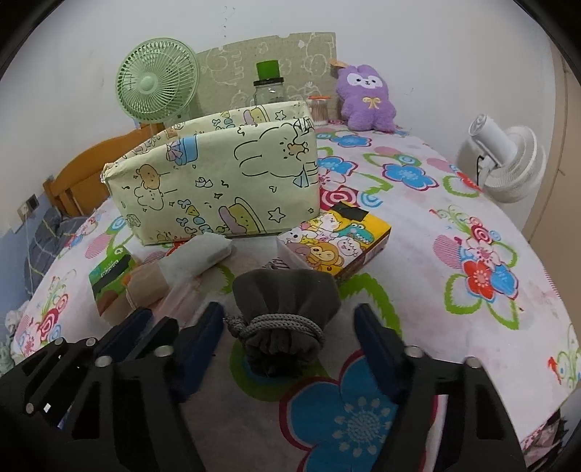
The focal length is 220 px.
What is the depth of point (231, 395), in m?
0.102
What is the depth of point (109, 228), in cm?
26.5
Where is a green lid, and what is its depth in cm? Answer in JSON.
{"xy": [267, 69], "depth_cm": 38.0}
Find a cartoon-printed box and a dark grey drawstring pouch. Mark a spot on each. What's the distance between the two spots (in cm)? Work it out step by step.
Cartoon-printed box: at (337, 239), depth ≈ 14.7 cm
Dark grey drawstring pouch: at (283, 308), depth ≈ 10.3 cm
Gap across the image ≈ 4.9 cm
Depth gap = 14.7 - 10.3 = 4.4 cm
Distance = √(gap across the image² + depth gap²) = √(4.9² + 4.4²) = 6.6 cm
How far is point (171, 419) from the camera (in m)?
0.041
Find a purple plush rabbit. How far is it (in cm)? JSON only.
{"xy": [365, 98], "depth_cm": 41.0}
